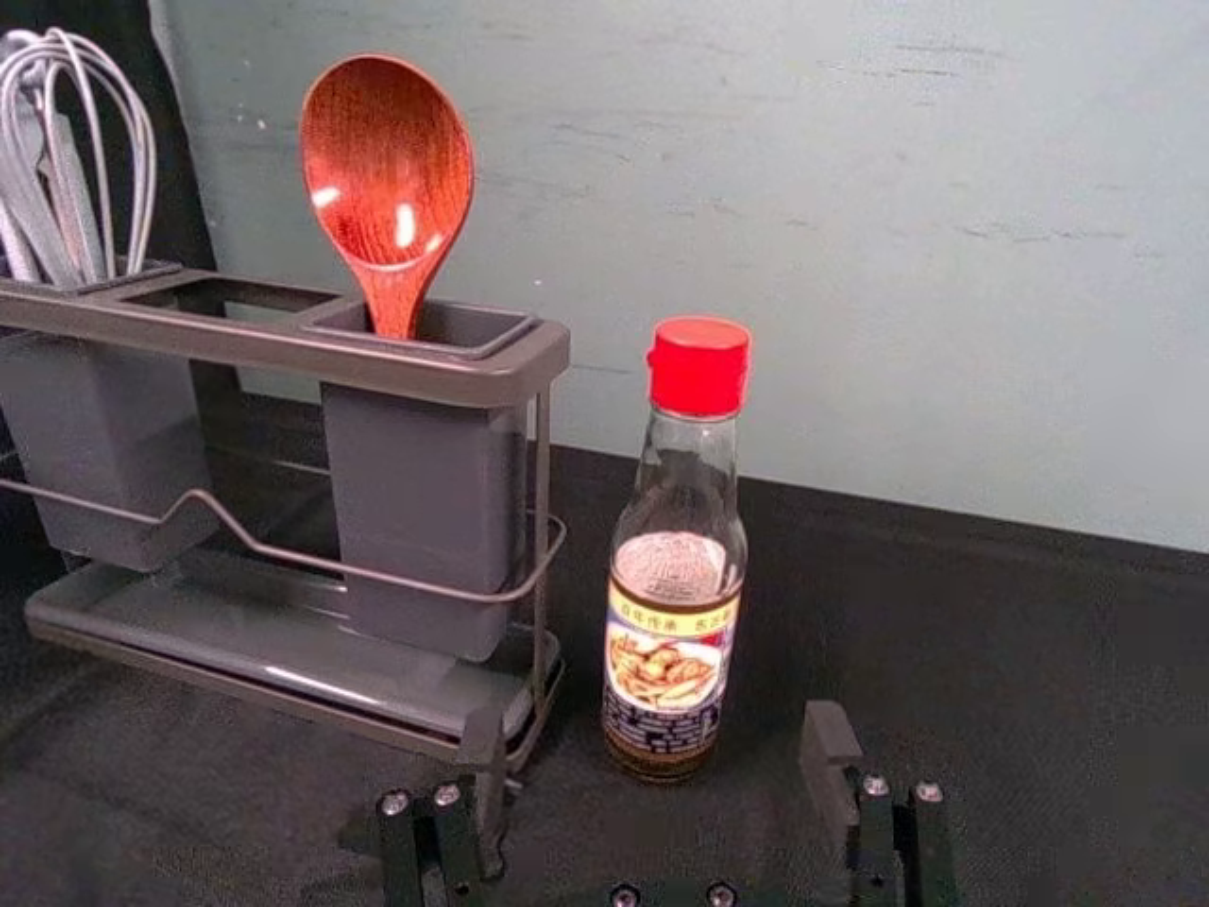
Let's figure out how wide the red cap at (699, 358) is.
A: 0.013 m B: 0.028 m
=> B
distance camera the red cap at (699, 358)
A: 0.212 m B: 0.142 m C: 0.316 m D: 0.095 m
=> A
